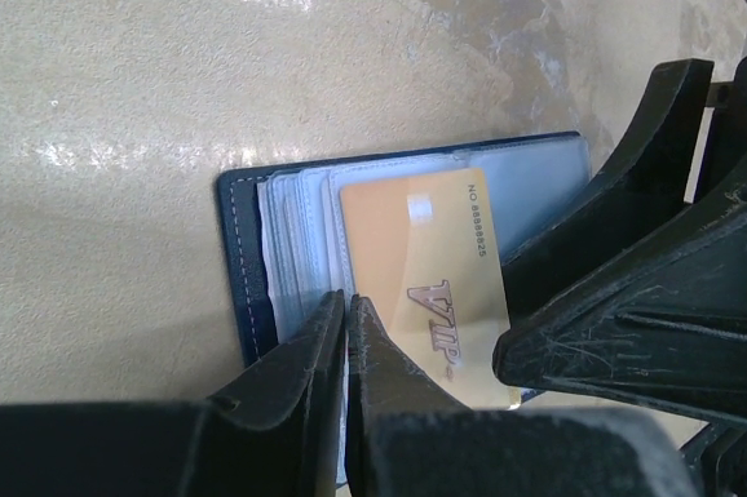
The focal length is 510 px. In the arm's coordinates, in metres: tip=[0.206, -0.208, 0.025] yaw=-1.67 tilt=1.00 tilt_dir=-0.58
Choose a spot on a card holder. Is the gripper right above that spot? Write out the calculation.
Card holder: pixel (238, 199)
Where the gripper would land: (318, 299)
Offset right in the picture ~ -0.029 m
Offset up in the picture ~ 0.031 m
Picture right, in the arm's axes = (cos(yaw), sin(yaw)) = (cos(-1.67), sin(-1.67)) = (-0.099, -0.995)
Picture up, in the arm's axes = (-sin(yaw), cos(yaw)) = (0.995, -0.099)
Move = offset right * picture right + offset up * picture up = -0.029 * (-0.099, -0.995) + 0.031 * (0.995, -0.099) = (0.034, 0.026) m
Goal = tip + move = (0.206, -0.208) + (0.034, 0.026) = (0.240, -0.182) m
Distance to move = sqrt(0.034**2 + 0.026**2) = 0.043 m
Lined up (within 0.02 m)? 0.043 >= 0.02, so no
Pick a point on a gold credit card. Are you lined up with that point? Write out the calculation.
Gold credit card: pixel (419, 231)
Where the gripper would land: (318, 299)
Offset right in the picture ~ 0.026 m
Offset up in the picture ~ 0.023 m
Picture right, in the arm's axes = (cos(yaw), sin(yaw)) = (cos(-1.67), sin(-1.67)) = (-0.099, -0.995)
Picture up, in the arm's axes = (-sin(yaw), cos(yaw)) = (0.995, -0.099)
Move = offset right * picture right + offset up * picture up = 0.026 * (-0.099, -0.995) + 0.023 * (0.995, -0.099) = (0.020, -0.028) m
Goal = tip + move = (0.206, -0.208) + (0.020, -0.028) = (0.226, -0.236) m
Distance to move = sqrt(0.020**2 + (-0.028)**2) = 0.034 m
Lined up (within 0.02 m)? 0.034 >= 0.02, so no
